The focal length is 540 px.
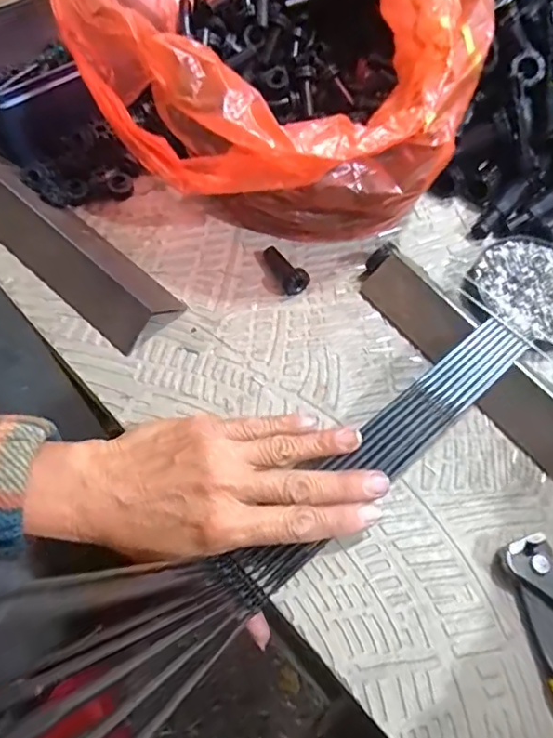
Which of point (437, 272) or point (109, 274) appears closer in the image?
point (109, 274)

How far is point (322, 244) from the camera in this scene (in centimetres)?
38.5

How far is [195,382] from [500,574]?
7.94 inches

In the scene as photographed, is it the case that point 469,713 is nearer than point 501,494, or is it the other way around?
point 469,713

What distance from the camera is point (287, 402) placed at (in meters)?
0.330

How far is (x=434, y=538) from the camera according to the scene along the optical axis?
30.1cm

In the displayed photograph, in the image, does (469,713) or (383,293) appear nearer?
(469,713)

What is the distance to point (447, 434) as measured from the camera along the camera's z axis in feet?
1.074

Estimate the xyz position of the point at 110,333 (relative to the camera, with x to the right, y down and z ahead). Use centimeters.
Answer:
(-10.5, -2.3, 33.8)

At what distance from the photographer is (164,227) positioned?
1.252 feet

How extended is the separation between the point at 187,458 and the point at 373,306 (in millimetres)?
167

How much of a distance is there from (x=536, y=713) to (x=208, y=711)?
0.835 metres

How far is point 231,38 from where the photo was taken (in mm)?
416

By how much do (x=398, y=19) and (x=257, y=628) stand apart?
0.374 metres

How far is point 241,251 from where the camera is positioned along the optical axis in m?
0.377

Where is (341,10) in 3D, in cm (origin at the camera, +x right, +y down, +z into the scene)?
(5.2, -28.8, 42.0)

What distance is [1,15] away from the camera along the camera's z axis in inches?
15.46

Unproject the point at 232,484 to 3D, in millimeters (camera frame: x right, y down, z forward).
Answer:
(-22, 57, 271)

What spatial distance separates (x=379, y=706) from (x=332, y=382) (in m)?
0.170

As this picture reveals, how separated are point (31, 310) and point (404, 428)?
24.3 centimetres

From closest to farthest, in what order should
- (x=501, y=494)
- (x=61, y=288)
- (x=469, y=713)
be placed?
(x=469, y=713) < (x=501, y=494) < (x=61, y=288)

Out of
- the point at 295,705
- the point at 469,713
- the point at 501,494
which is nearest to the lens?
the point at 469,713

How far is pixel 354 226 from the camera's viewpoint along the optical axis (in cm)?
37.5
